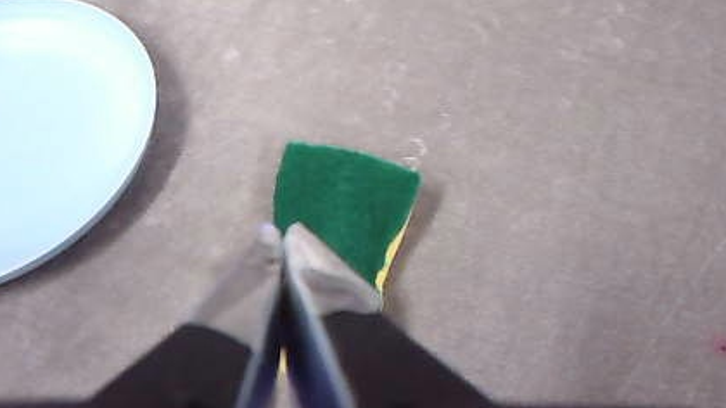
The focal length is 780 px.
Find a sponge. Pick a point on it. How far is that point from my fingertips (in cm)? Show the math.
Where the fingertips would meet: pixel (284, 251), depth ~ 13.4 cm
Sponge: pixel (346, 201), depth ~ 35.1 cm
Forward = object depth - fingertip depth = 35.1 - 13.4 = 21.7 cm
Right of the fingertips ~ 2.8 cm
Down from the fingertips ~ 1.9 cm
Distance = sqrt(forward**2 + right**2 + down**2) = sqrt(21.7**2 + 2.8**2 + 1.9**2) = 22.0 cm
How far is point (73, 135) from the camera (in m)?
0.432
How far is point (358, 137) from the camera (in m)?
0.418
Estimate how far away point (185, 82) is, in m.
0.456
